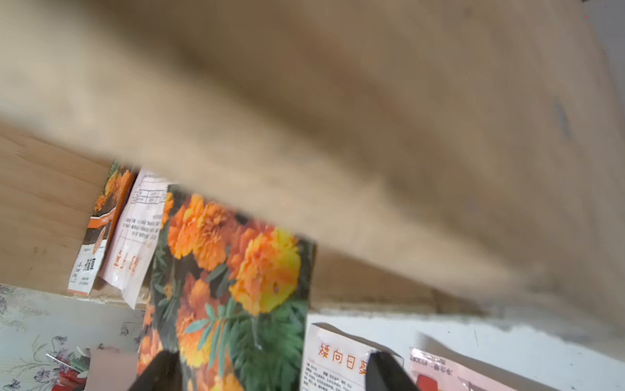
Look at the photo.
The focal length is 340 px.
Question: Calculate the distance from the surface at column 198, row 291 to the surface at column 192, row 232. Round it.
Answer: 3 cm

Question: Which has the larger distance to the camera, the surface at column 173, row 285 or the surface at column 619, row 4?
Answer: The surface at column 619, row 4

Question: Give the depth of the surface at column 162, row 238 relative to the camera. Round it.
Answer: 16 cm

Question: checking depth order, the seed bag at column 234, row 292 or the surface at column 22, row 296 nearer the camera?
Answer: The seed bag at column 234, row 292

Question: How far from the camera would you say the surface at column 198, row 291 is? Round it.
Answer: 13 cm

